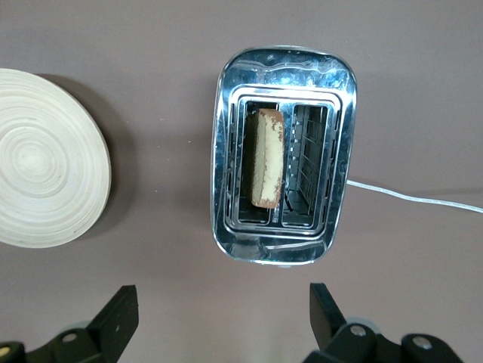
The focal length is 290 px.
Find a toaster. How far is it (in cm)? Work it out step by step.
Position in the image: (339, 91)
Endpoints: (269, 264), (291, 46)
Size in the image = √((291 − 269)² + (264 − 46)²) = 219 px
Real size ≈ 24.9 cm
Distance from the camera = focal length × real size / size in the image = 290 × 24.9 / 219 = 33.0 cm
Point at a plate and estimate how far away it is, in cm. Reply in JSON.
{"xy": [45, 190], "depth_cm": 51.8}
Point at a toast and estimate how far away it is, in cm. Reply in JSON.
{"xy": [268, 158], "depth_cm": 28.2}
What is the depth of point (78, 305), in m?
0.60
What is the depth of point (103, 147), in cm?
46.9
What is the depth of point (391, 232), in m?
0.54
